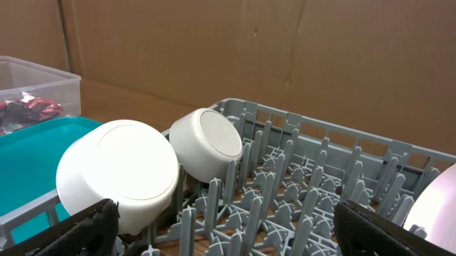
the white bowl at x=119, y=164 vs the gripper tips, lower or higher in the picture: higher
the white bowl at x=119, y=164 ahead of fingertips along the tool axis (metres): 0.11
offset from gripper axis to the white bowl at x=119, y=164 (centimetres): left: 10, then down: 5
